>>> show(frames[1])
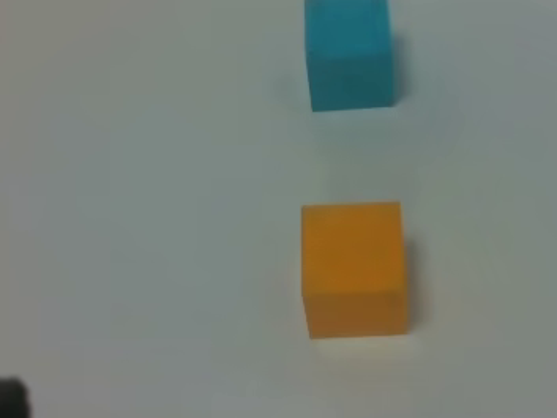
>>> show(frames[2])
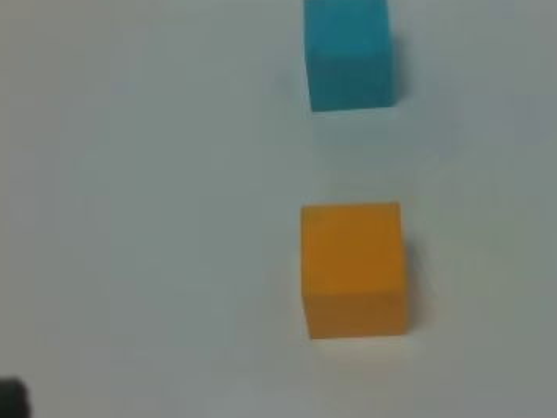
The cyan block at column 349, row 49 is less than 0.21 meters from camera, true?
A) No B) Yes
A)
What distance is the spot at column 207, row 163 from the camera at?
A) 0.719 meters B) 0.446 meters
B)
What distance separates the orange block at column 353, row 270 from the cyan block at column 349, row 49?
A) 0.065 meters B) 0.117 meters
B)
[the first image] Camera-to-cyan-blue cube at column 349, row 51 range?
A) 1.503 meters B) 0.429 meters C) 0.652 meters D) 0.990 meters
B)
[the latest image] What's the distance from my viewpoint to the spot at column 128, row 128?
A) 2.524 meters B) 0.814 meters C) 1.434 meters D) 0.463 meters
D)
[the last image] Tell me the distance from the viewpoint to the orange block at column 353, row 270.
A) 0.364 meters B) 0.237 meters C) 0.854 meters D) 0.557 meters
A)
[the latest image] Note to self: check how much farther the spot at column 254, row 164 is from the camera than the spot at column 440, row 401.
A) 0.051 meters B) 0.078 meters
B)
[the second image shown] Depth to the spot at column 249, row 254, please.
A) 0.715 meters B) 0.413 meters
B)
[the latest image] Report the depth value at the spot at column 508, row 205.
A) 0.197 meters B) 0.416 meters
B)
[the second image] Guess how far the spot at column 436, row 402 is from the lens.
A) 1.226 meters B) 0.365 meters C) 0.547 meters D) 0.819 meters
B)
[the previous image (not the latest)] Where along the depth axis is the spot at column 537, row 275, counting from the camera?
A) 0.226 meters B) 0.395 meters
B)
